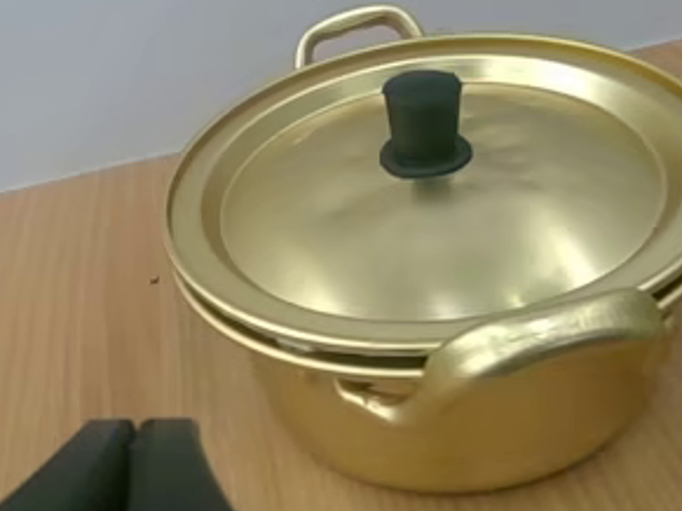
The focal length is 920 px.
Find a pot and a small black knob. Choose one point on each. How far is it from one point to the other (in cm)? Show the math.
Pot: at (446, 235), depth ≈ 25.3 cm
Small black knob: at (425, 148), depth ≈ 27.4 cm
Offset across the image ≈ 2.7 cm
Depth offset = 27.4 - 25.3 = 2.1 cm
Total distance = sqrt(offset across the image^2 + depth offset^2) = sqrt(2.7^2 + 2.1^2) = 3.4 cm
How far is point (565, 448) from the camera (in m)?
0.257
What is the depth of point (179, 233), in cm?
28.4
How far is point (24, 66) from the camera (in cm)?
46.5
